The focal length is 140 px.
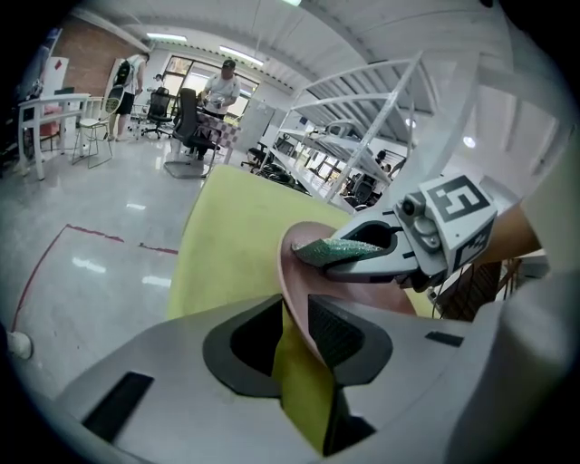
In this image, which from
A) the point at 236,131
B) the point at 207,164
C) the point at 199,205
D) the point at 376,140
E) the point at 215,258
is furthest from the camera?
the point at 376,140

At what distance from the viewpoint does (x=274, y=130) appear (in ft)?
14.320

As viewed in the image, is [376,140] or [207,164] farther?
[376,140]

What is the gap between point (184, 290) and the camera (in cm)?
8.6

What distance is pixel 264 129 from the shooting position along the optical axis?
4.231 m

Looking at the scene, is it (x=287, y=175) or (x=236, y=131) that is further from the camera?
(x=287, y=175)

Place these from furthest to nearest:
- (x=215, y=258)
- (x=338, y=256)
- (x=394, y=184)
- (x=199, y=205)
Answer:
(x=394, y=184) → (x=199, y=205) → (x=338, y=256) → (x=215, y=258)

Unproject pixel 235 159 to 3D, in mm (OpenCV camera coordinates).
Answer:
(-1478, -1810, 3086)

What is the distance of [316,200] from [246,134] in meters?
5.179

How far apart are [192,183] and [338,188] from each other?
165.1 cm

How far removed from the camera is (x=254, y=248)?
170 mm

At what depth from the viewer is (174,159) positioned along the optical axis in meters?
1.499

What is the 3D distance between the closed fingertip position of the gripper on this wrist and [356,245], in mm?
83

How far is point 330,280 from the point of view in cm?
16.0

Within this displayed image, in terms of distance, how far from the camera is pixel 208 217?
0.163 meters

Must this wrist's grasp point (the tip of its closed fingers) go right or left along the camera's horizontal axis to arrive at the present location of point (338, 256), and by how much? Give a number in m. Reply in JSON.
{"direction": "right", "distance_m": 0.042}

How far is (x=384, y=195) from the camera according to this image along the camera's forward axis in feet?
3.239

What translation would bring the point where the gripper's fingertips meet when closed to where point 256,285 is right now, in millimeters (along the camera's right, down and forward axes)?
(-47, 4, 24)

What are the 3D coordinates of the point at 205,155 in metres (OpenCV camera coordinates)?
(-1.803, -1.534, 2.308)

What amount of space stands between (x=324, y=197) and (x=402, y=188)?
63.1 centimetres

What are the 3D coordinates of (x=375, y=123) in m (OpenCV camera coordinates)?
(0.502, -0.654, 0.636)

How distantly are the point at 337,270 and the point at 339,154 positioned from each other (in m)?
1.475

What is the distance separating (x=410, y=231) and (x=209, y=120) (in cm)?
228.8

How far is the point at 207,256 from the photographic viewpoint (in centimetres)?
12.3

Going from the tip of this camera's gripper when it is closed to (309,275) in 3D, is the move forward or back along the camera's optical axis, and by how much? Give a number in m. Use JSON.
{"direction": "forward", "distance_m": 0.057}

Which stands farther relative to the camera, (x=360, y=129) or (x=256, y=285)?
(x=360, y=129)

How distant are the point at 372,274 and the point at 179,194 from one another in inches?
66.20
